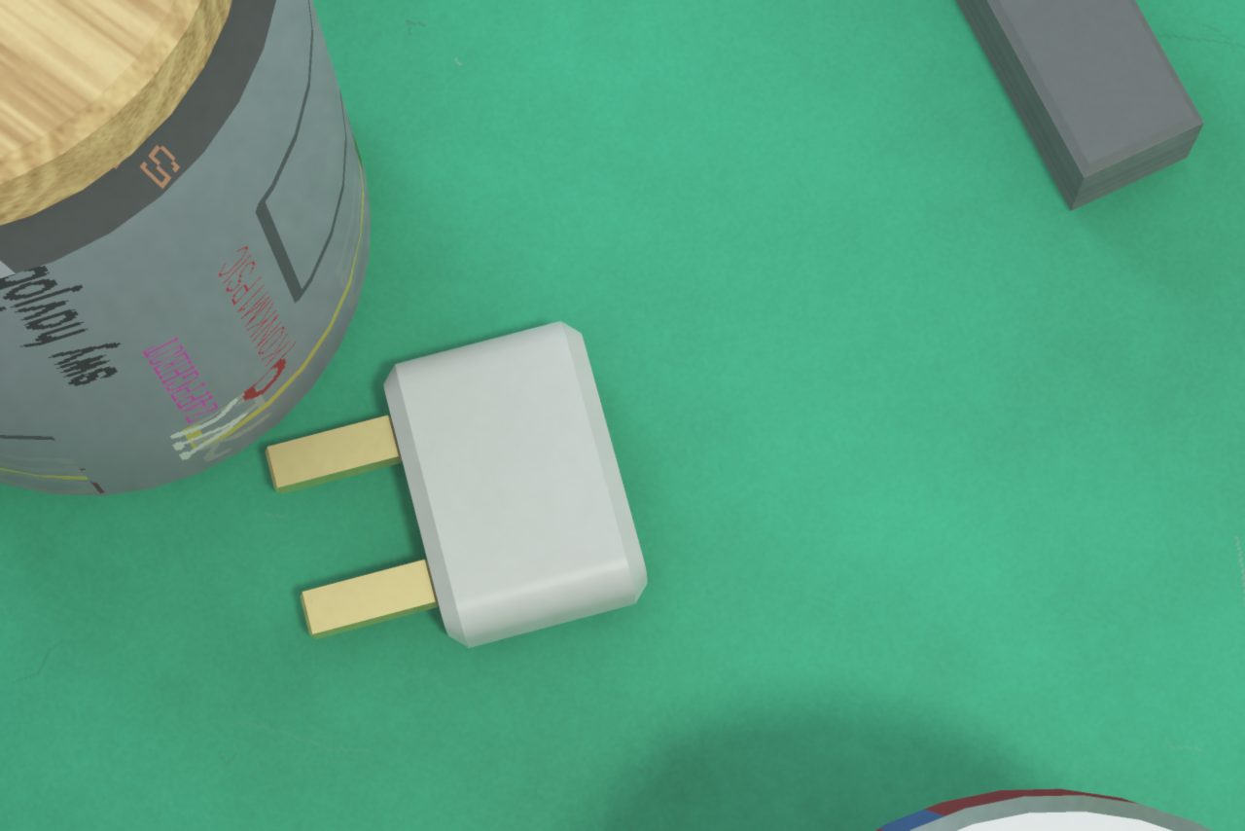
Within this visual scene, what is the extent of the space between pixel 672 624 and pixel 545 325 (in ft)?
0.154

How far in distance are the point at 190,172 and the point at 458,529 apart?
9.3 centimetres

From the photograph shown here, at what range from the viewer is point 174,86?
0.312 metres

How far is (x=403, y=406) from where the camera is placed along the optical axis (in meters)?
0.405

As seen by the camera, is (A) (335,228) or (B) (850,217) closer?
(A) (335,228)

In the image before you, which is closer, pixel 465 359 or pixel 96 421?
pixel 96 421

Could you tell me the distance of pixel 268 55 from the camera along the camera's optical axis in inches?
12.92

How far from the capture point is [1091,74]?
1.362 ft

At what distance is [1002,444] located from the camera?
0.419m

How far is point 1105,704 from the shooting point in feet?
1.339

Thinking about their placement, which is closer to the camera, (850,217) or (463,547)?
(463,547)

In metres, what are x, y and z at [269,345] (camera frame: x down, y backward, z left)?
(-0.009, -0.388, 0.048)

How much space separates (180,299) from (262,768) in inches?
3.43

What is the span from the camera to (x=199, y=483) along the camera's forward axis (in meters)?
0.419

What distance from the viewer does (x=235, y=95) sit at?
1.059ft

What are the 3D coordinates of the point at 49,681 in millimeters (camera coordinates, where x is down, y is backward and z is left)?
(38, -412, 83)

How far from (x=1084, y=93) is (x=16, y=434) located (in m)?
0.160
